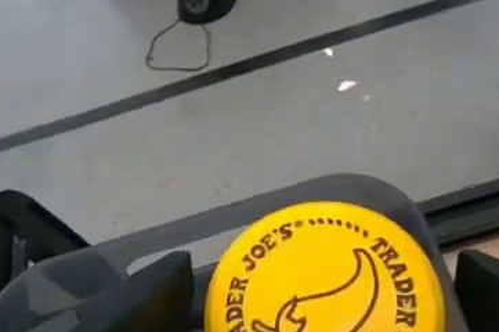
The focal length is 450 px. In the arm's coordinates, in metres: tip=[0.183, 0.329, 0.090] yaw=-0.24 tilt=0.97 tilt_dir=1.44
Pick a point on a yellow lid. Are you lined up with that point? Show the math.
Yellow lid: at (325, 311)
Going straight down, the gripper lands at: (320, 276)
Offset right in the image ≈ 0.001 m
Offset up in the image ≈ -0.017 m
Image right, in the arm's axes = (cos(yaw), sin(yaw)) = (cos(-0.24), sin(-0.24)) = (0.971, -0.238)
Image up, in the arm's axes = (-sin(yaw), cos(yaw)) = (0.238, 0.971)
Move = offset right × image right + offset up × image up = 0.001 × (0.971, -0.238) + (-0.017) × (0.238, 0.971) = (-0.003, -0.017) m
Goal = tip + move = (0.183, 0.329) + (-0.003, -0.017) = (0.180, 0.312) m
Length of the move = √((-0.003)² + (-0.017)²) = 0.017 m
Lined up (within 0.02 m)? 0.017 < 0.02, so yes
